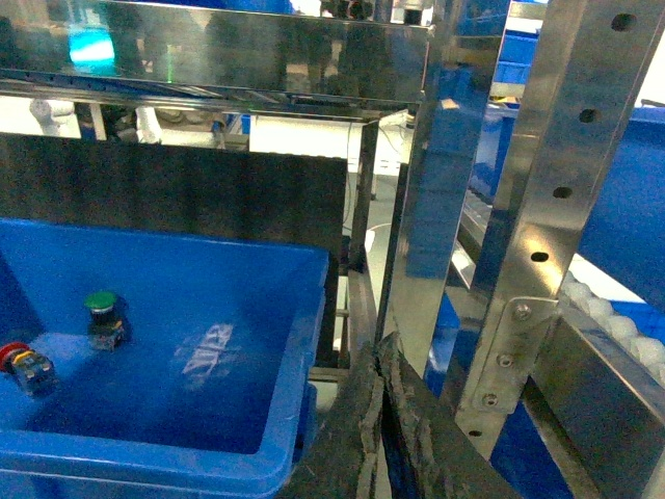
(1) The spot at (639, 370) — depth? Answer in a sentence.
Solution: Its depth is about 10.2 inches.
(2) Checking: how far is the spot at (581, 195) from my camera right now? Tell me briefly.
Solution: 10.8 inches or so.
(3) At what distance from the camera does the spot at (596, 404) appear? Tell me briefly.
Solution: Close to 10.7 inches.
(4) For the spot at (99, 238) and the spot at (501, 254), how much farther from the camera is the first? Answer in a sentence.
Solution: It's 9.1 inches farther away.
(5) Of the spot at (473, 116) and the spot at (365, 372), which is a longer way from the camera? Answer in a sentence.
Solution: It's the spot at (473, 116).
(6) How far is it from the spot at (596, 404) over to the spot at (99, 238)? Answer in a sentence.
Solution: I get 22.0 inches.
